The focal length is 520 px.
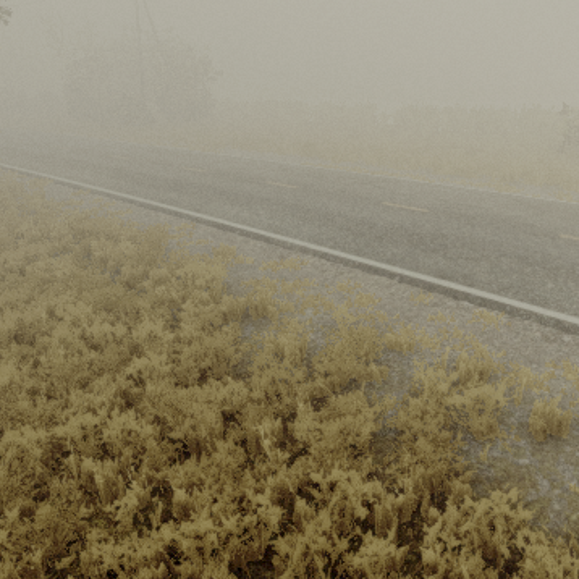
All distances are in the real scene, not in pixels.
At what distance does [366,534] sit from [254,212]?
10747 mm

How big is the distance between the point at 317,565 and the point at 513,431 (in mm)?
2817

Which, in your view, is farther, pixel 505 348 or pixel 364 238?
pixel 364 238

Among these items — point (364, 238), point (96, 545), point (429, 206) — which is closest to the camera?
point (96, 545)

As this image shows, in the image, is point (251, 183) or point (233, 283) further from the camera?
point (251, 183)

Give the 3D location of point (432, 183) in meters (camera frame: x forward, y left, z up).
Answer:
(16.82, -4.88, 3.62)

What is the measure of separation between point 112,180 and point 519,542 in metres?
18.7

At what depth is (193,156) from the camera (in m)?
24.2

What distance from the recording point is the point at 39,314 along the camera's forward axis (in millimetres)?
9047

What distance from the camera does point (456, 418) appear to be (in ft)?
18.9

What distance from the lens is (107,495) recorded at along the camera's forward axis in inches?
224

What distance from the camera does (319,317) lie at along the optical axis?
8720mm

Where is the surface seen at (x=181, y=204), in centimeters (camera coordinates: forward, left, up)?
(1579, 314, 261)

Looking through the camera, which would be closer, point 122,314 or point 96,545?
point 96,545

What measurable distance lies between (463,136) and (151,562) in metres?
26.2

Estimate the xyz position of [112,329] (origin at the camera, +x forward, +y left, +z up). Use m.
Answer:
(8.14, 2.57, -0.54)

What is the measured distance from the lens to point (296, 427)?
19.5ft

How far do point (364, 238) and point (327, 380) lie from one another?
5.62 m

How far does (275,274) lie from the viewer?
10.6 metres

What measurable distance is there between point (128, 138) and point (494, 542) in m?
32.9

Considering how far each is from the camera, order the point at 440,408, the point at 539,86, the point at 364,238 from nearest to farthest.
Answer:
the point at 440,408
the point at 364,238
the point at 539,86

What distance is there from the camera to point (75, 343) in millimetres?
8052
